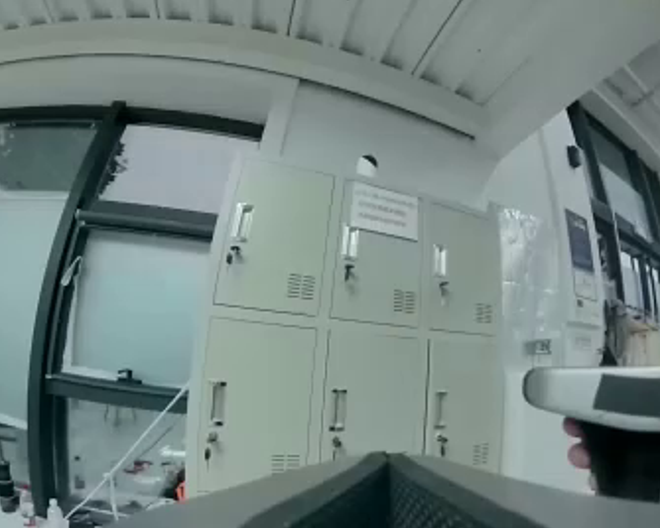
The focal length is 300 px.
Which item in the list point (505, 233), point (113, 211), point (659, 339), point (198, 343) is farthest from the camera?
point (659, 339)

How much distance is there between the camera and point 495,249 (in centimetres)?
95.5

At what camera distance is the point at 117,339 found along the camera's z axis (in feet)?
4.318

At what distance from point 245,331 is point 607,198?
3.756 meters

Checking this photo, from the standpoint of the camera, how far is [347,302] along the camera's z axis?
786 mm

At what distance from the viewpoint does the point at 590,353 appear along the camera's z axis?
1479 mm

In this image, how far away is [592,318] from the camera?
1.555 metres

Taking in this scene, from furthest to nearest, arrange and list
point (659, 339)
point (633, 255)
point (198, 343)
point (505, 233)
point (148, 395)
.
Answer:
1. point (633, 255)
2. point (659, 339)
3. point (148, 395)
4. point (505, 233)
5. point (198, 343)

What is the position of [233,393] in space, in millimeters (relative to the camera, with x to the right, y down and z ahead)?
(-236, 297, 663)

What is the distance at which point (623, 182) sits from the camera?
2887 mm

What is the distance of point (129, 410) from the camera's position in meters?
1.272

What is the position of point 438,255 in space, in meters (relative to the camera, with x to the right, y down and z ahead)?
(0.334, -0.033, 0.891)

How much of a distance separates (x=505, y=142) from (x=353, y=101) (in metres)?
0.944

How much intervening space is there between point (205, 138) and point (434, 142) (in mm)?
1338

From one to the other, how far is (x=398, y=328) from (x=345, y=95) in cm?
140.4

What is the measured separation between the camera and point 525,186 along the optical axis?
5.732 ft

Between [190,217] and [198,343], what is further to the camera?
[190,217]

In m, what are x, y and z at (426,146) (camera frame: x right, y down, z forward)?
(0.532, -0.687, 1.627)

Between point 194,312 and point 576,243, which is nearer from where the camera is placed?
point 194,312

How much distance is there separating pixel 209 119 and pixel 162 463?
197.2 cm

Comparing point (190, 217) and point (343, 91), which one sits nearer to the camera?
point (190, 217)

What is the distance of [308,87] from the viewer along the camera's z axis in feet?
5.173

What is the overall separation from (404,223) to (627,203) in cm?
405.3
